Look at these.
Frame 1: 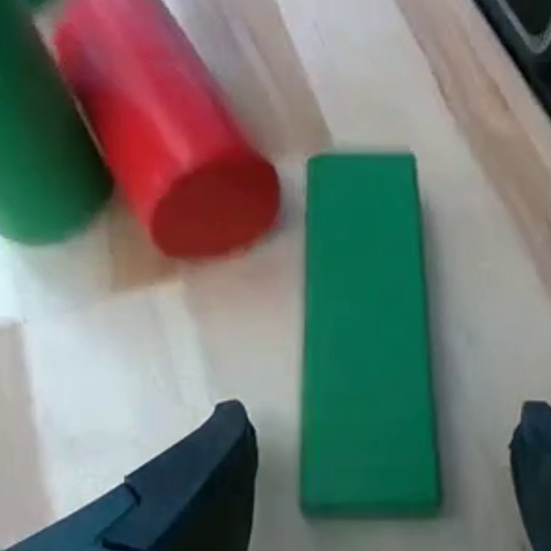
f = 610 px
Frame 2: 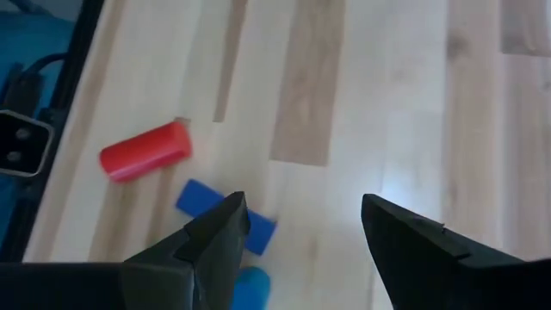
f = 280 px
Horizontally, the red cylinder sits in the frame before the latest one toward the left.
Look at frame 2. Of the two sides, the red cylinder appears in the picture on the left.
